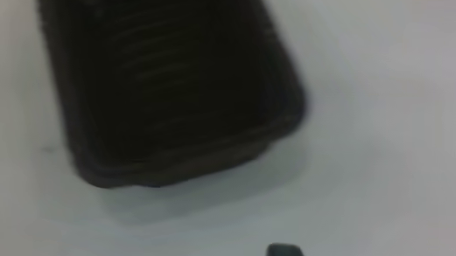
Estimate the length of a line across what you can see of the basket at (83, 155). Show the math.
Physical size ≈ 19.1 cm
Edge pixels: (53, 72), (272, 23)
Apparent size = √((272 − 53)² + (72 − 23)²) = 224 px
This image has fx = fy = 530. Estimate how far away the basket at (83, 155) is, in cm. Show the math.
Depth = focal length × physical size ÷ apparent size = 530 × 19.1 ÷ 224 = 45.2 cm
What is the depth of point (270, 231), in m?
0.475
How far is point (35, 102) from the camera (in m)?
0.567
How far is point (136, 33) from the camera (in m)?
0.589
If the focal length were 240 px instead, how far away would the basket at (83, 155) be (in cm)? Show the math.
Depth = focal length × physical size ÷ apparent size = 240 × 19.1 ÷ 224 = 20.5 cm
